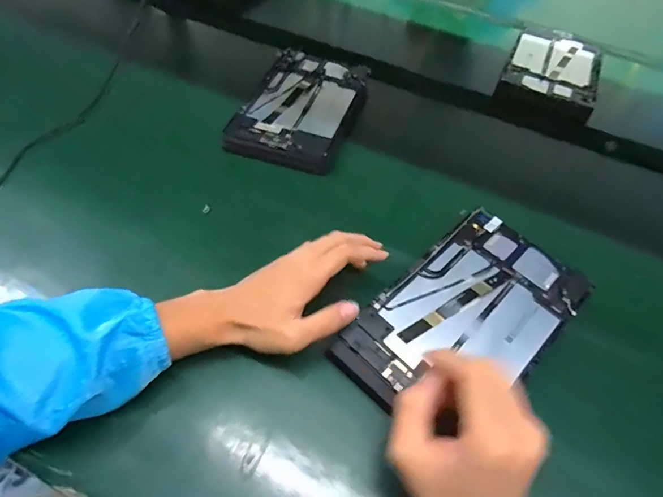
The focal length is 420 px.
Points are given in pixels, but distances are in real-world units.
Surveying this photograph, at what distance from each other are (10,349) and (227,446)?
0.185 metres

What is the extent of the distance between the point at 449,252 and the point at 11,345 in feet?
1.332

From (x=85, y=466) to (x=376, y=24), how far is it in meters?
1.407

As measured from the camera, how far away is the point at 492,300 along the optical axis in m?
0.426

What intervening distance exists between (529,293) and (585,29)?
1.063 m

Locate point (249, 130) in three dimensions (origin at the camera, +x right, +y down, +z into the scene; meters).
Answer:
(-0.113, -0.163, 0.583)

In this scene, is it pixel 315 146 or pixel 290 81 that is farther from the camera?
pixel 290 81

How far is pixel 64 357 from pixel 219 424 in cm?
13.7

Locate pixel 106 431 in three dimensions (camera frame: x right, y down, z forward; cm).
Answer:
(-19.5, 15.9, 36.6)

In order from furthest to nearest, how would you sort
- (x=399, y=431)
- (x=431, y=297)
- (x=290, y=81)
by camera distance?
(x=290, y=81), (x=431, y=297), (x=399, y=431)

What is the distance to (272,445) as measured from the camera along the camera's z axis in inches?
14.46

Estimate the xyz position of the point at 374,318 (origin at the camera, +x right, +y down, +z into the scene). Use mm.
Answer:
(42, 68, 411)

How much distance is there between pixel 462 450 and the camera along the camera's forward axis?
269 millimetres

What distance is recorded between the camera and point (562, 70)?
733 millimetres

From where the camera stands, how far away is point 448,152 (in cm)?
75.1

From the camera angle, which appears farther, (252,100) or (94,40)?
(94,40)

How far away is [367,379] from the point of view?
38.7 cm

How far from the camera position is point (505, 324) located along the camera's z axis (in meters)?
0.416

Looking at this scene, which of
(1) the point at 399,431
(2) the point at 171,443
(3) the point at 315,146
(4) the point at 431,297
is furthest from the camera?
(3) the point at 315,146

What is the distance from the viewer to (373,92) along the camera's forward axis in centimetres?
71.8

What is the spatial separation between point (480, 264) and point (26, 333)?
42.0 centimetres

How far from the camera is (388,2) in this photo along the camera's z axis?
3.548ft

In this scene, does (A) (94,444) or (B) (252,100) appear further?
(B) (252,100)
